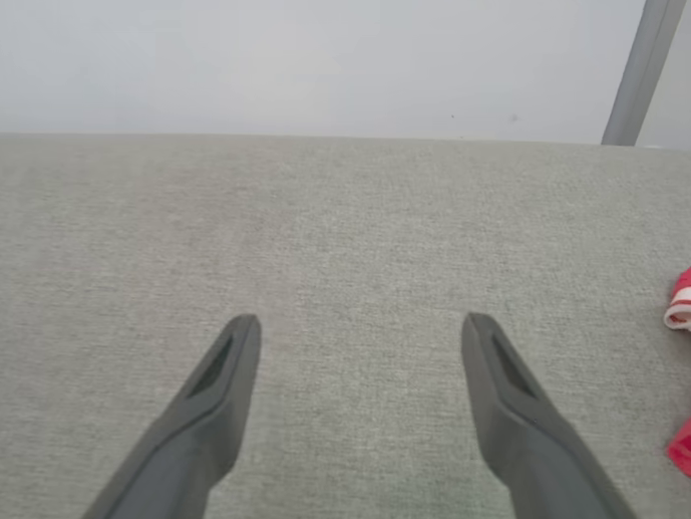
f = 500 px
- What's the distance from my viewpoint to the spot at pixel (32,386), in millimeters?
= 195
- I want to know how far the spot at pixel (562,192) is from the camera. Answer in millimeters.
= 306
- Would the spot at pixel (218,516) be more than 120 millimeters from the camera in this shot?
= Yes.
